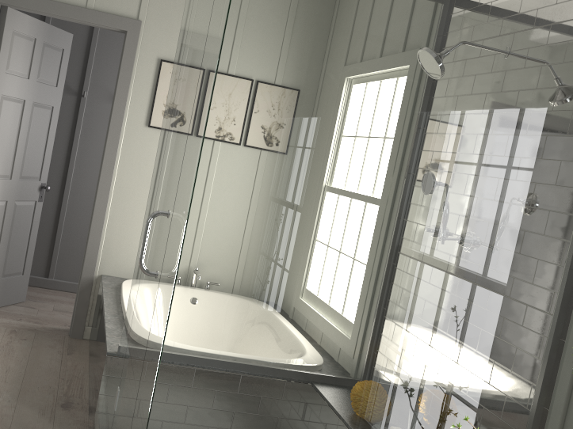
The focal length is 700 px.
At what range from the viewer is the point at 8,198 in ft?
15.7

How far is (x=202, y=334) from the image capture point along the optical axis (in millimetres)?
1963

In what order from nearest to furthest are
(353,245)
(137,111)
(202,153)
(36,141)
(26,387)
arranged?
(202,153)
(353,245)
(26,387)
(137,111)
(36,141)

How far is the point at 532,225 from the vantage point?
7.22ft

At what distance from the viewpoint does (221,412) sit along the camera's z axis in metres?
2.01

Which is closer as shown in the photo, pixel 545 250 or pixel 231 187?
pixel 231 187

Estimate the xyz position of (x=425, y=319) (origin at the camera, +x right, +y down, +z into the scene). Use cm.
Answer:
(41, 31, 214)

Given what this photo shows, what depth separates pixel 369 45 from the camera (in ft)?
6.54

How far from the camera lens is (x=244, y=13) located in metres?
1.88

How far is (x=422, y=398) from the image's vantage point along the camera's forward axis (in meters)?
2.17

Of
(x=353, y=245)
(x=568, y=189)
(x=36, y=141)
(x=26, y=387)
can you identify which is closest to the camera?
(x=353, y=245)

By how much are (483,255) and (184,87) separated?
1164 mm

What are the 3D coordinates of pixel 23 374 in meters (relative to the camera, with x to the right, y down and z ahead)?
(-1.48, 0.90, 3.82)

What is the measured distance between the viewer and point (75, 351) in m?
4.41

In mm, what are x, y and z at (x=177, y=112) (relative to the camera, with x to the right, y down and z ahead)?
(-407, -380, 2578)

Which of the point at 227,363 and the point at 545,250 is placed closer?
the point at 227,363

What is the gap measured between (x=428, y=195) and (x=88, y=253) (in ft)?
10.2

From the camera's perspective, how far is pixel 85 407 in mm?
3581

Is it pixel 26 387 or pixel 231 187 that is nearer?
pixel 231 187

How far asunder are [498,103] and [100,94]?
14.2 feet

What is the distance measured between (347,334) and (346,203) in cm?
39

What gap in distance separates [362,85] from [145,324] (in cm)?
108

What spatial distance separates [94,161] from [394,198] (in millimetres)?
4274
